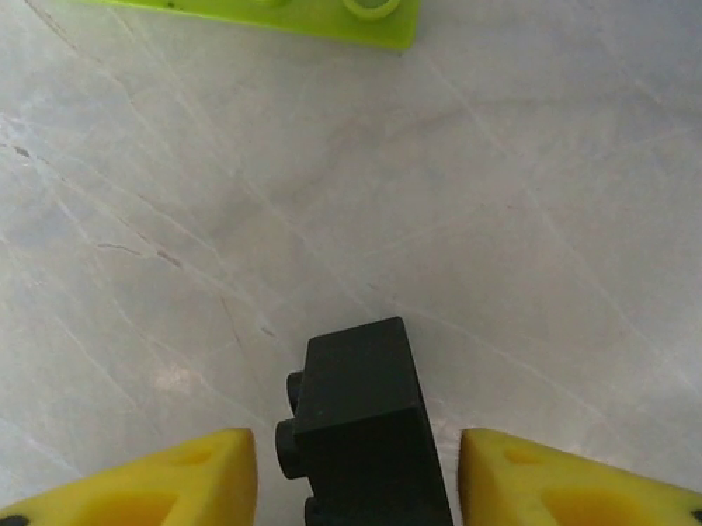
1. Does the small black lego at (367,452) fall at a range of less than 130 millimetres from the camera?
yes
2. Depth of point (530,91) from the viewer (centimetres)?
9.6 centimetres
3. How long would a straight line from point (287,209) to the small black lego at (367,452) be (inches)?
1.8 inches
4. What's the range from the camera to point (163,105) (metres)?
0.097 metres
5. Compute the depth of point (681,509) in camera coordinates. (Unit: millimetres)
64 millimetres
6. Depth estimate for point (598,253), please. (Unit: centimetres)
10.5 centimetres
